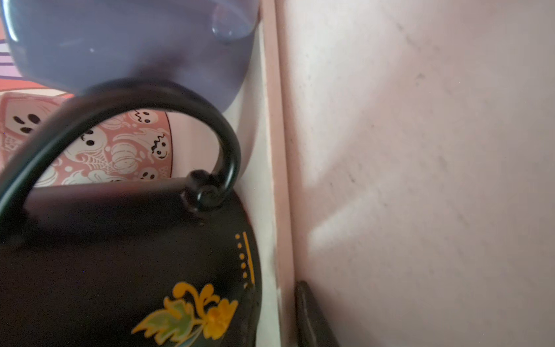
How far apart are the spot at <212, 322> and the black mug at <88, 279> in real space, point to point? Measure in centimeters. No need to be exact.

5cm

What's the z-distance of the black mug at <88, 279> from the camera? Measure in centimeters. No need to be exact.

7cm

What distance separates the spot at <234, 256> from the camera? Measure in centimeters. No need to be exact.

10cm

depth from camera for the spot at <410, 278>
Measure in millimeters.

65mm

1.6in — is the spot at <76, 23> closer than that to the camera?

no

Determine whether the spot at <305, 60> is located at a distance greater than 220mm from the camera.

no

